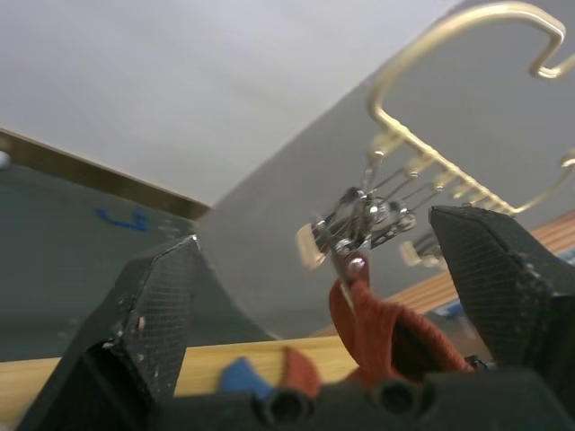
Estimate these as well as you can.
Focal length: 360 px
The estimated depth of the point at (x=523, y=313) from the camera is 6.7 centimeters.
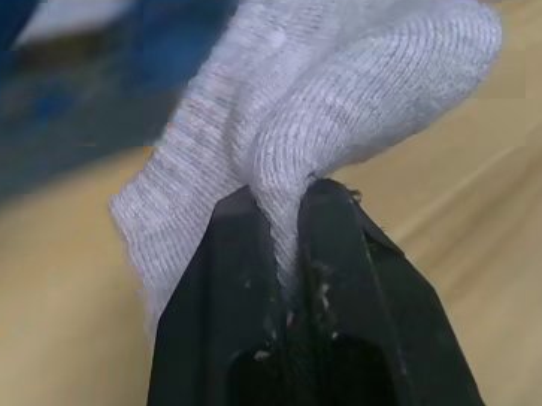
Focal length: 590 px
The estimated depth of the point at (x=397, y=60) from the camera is 9.4 centimeters.
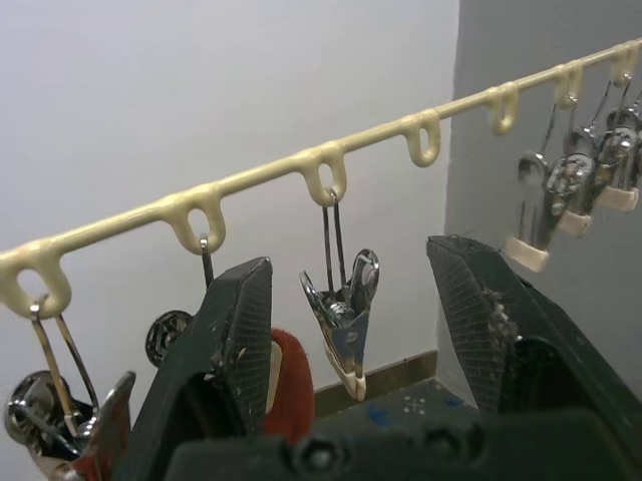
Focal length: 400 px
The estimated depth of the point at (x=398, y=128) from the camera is 16.2 centimeters.
